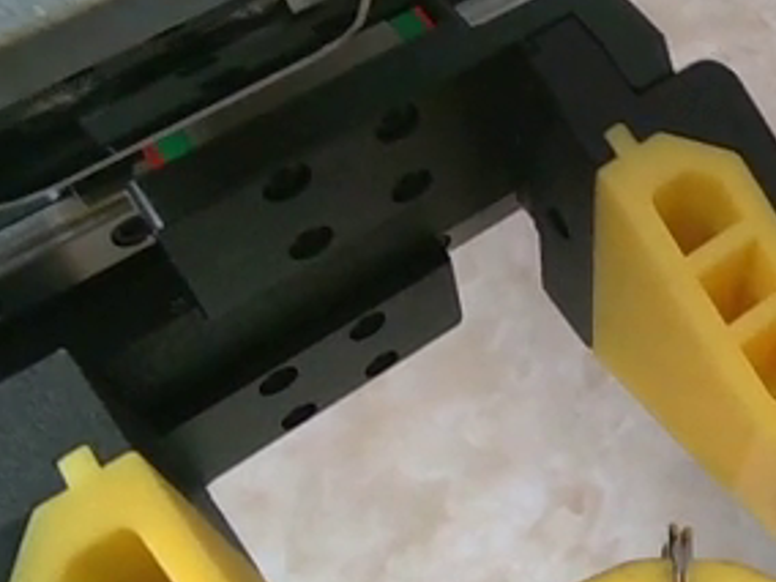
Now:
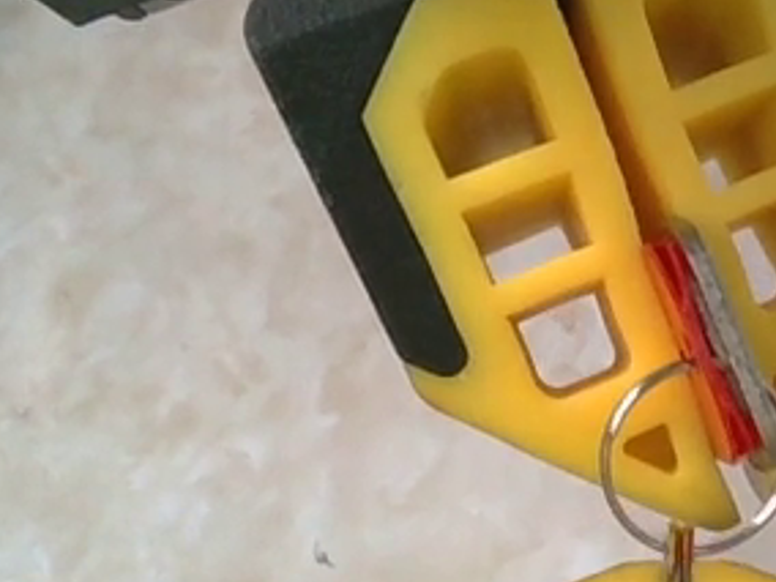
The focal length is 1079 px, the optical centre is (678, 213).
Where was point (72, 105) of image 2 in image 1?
hidden
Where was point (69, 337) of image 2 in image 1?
out of view
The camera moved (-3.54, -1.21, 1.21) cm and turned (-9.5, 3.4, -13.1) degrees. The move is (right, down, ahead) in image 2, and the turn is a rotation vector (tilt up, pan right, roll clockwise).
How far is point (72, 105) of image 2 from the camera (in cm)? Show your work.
In image 1: hidden, so can't triangulate
Depth by eye ~ 41.1 cm
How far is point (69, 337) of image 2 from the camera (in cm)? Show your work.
In image 1: out of view, so can't triangulate
Depth by eye ~ 34.7 cm
